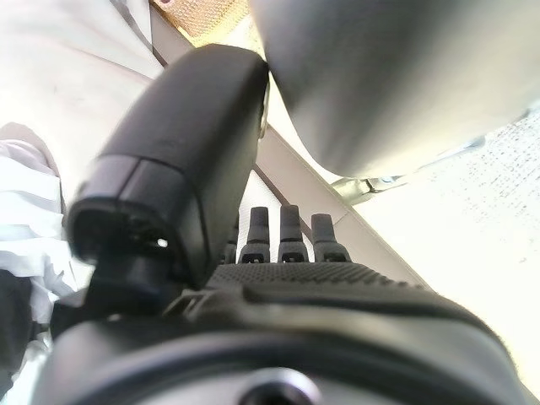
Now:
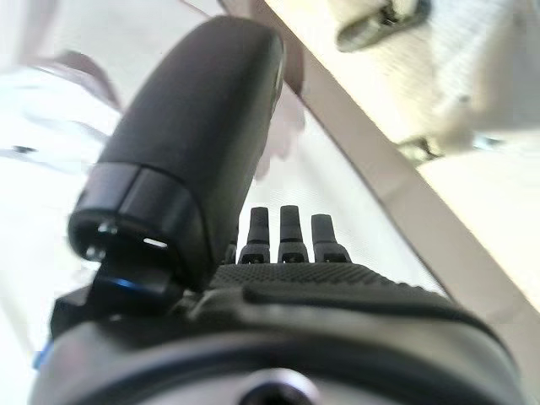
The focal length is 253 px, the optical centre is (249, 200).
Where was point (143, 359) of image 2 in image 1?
on the gripper
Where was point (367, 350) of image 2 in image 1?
on the gripper
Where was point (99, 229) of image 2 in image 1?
on the gripper
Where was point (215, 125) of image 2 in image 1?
on the gripper
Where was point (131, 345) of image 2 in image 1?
on the gripper
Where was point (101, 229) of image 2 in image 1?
on the gripper
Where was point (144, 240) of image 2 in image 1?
on the gripper
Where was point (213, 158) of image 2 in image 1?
on the gripper
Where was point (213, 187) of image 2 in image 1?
on the gripper
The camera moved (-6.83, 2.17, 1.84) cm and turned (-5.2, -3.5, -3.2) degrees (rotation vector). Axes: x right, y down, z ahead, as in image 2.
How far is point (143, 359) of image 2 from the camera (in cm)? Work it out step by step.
Match in image 1: it moves with the camera, so can't triangulate
Depth ~ 4.7 cm
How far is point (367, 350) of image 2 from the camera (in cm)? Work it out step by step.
Match in image 1: it moves with the camera, so can't triangulate
Depth ~ 4.9 cm
